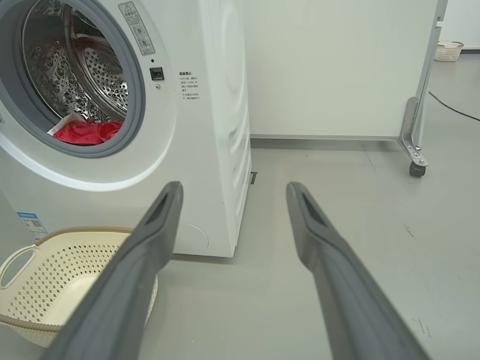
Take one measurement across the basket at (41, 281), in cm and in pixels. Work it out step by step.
Real size ≈ 22.2 cm
Edges: (10, 326), (81, 227)
Apparent size = √((81 - 10)² + (326 - 227)²) = 122 px
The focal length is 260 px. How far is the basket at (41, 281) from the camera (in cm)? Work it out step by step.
Depth = focal length · real size / apparent size = 260 · 22.2 / 122 = 47.3 cm
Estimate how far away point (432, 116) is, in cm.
123.8
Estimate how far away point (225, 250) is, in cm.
60.5
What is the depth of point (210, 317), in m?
0.524
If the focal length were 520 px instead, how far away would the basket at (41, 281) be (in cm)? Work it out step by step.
Depth = focal length · real size / apparent size = 520 · 22.2 / 122 = 94.6 cm
